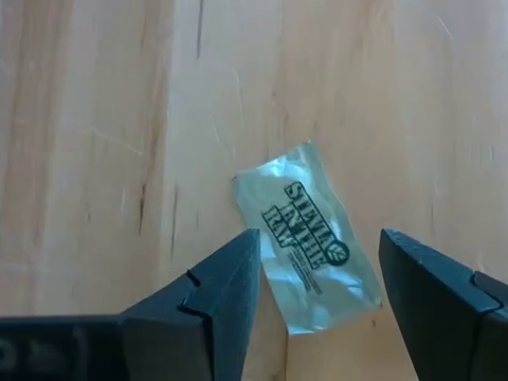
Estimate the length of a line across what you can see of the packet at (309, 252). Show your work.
Physical size ≈ 6.1 cm
Opposite edges: (270, 161), (340, 322)
Apparent size = √((340 - 270)² + (322 - 161)²) = 176 px
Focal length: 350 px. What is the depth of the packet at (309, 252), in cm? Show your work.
Distance = focal length · physical size / apparent size = 350 · 6.1 / 176 = 12.1 cm
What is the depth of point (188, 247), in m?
0.121
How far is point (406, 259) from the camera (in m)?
0.087
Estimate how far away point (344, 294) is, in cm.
11.5
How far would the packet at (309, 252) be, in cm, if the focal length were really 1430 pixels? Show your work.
Distance = focal length · physical size / apparent size = 1430 · 6.1 / 176 = 49.6 cm
